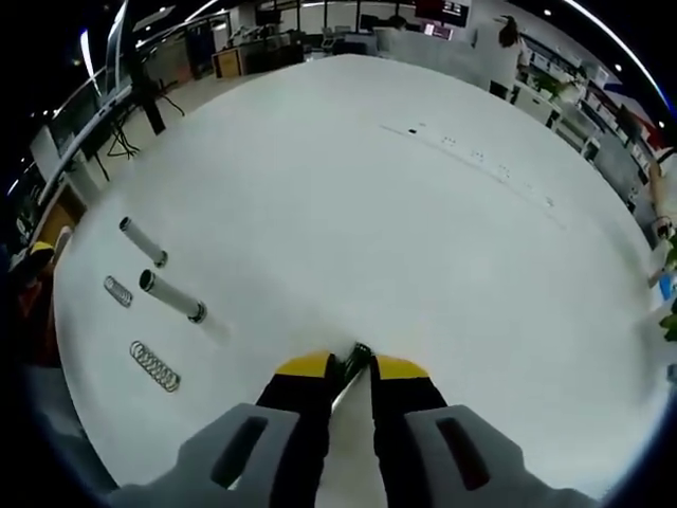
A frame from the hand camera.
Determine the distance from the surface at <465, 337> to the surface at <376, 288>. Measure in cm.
7.2 centimeters.

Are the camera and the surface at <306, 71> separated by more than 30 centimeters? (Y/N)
Y.

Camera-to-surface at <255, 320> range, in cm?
13.4 centimeters.

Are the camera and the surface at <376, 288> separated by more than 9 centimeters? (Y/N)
Y.

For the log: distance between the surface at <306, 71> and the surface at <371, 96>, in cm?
28.9 centimeters.

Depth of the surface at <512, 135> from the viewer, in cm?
30.7 centimeters.

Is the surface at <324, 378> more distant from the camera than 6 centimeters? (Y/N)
Y.

